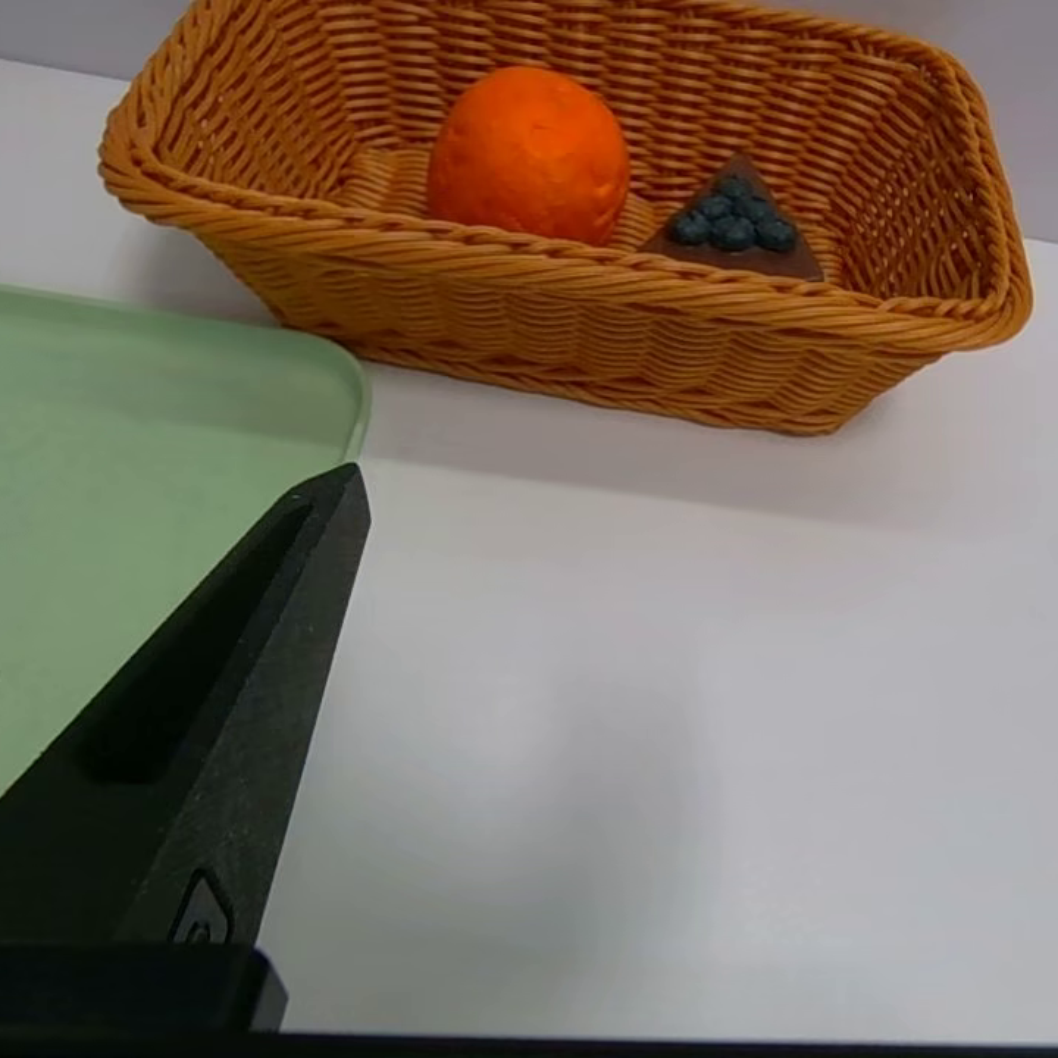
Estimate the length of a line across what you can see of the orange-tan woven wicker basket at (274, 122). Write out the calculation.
Real size ≈ 29.6 cm
Edges: (115, 110), (1025, 264)
Size in pixels = sqrt((1025 - 115)^2 + (264 - 110)^2) = 923 px
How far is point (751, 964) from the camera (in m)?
0.253
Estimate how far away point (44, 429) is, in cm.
32.4
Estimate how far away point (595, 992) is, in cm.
24.2
